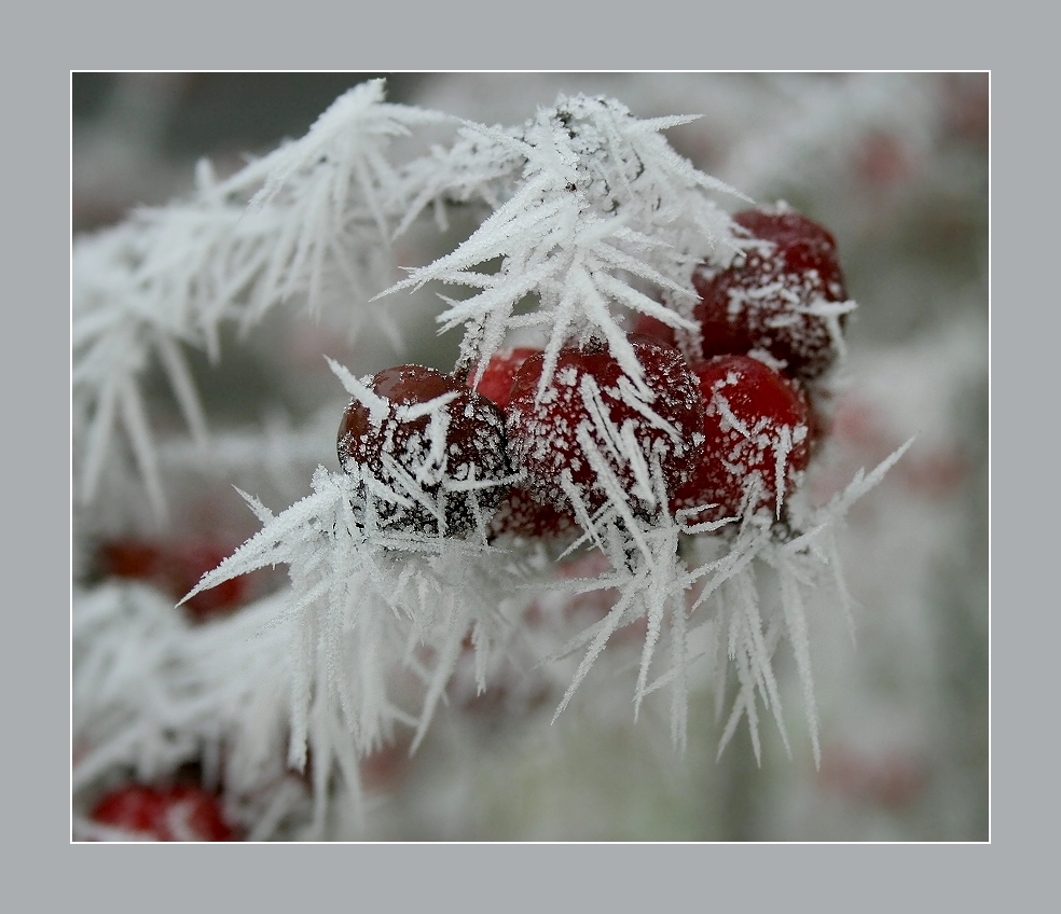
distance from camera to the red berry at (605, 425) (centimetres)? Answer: Around 7.3 cm.
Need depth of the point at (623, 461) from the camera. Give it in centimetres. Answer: Maybe 7.4 cm.
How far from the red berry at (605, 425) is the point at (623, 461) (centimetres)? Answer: Roughly 0.2 cm in a straight line.
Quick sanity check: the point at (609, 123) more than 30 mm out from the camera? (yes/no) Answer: yes
